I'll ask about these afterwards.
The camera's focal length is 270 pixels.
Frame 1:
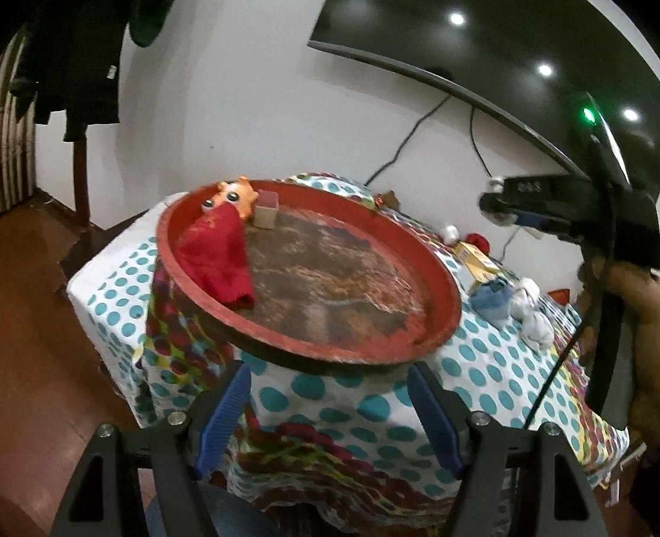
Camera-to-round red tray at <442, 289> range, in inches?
11.6

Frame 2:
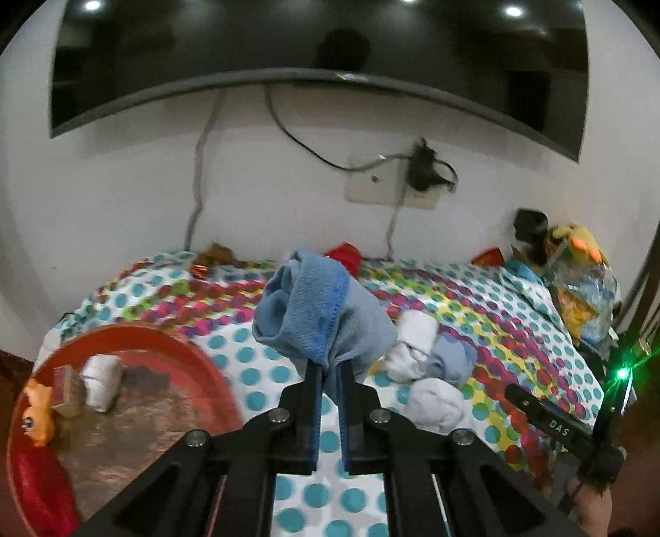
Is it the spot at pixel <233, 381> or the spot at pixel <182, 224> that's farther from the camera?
spot at pixel <182, 224>

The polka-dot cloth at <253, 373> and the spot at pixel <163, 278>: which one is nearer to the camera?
polka-dot cloth at <253, 373>

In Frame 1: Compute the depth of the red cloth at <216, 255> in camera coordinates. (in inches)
7.8

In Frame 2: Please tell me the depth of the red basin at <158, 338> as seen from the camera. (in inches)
10.7

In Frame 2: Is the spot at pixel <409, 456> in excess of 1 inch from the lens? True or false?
True

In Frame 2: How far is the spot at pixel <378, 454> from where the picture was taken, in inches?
2.4

